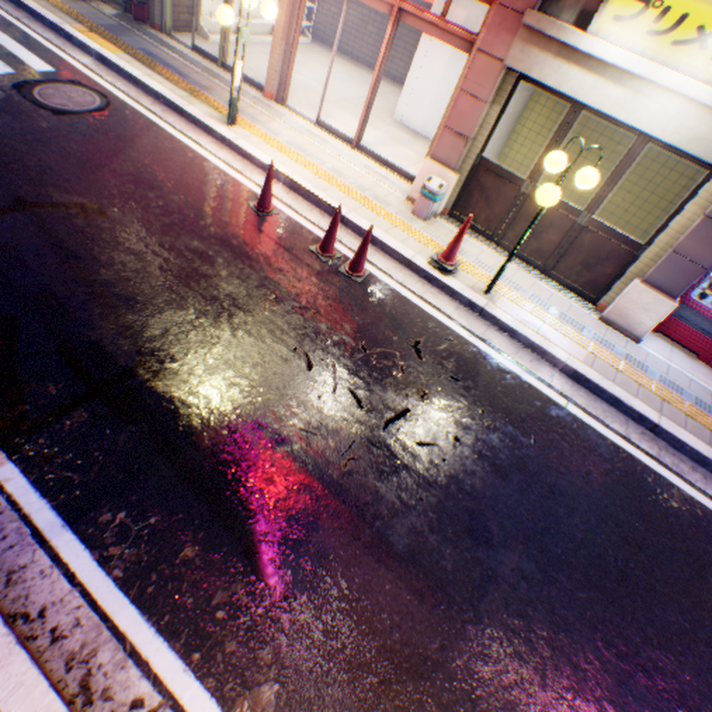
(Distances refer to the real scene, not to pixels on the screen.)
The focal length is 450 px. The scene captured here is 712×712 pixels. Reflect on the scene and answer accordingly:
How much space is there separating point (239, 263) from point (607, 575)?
559 cm

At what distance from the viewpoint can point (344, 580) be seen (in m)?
3.86

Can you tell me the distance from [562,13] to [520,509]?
21.5 feet

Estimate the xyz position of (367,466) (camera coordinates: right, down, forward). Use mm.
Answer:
(103, 1119, 4654)

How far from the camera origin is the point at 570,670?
3.99m

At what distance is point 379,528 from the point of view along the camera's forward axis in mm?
4263

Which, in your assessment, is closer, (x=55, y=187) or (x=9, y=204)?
(x=9, y=204)

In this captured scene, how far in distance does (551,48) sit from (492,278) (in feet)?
10.7

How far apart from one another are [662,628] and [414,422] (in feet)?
9.71

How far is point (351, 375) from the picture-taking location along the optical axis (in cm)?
541

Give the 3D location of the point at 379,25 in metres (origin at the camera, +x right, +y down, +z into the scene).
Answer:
(0.71, -10.09, 13.27)

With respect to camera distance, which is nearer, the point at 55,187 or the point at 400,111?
the point at 55,187

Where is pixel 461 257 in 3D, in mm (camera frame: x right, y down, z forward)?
(1788, -1701, 7710)

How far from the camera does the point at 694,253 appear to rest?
21.5ft

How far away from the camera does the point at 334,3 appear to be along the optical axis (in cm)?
1366

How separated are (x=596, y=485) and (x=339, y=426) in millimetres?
3146

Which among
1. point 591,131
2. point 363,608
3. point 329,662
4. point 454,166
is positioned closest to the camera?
point 329,662

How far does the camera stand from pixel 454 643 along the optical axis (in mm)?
3824

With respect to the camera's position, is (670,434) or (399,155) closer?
(670,434)

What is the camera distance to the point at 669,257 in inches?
265

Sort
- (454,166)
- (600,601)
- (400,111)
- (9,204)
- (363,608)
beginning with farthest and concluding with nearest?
(400,111) → (454,166) → (9,204) → (600,601) → (363,608)

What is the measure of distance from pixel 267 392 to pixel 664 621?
14.7 ft

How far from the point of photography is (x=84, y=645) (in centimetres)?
304
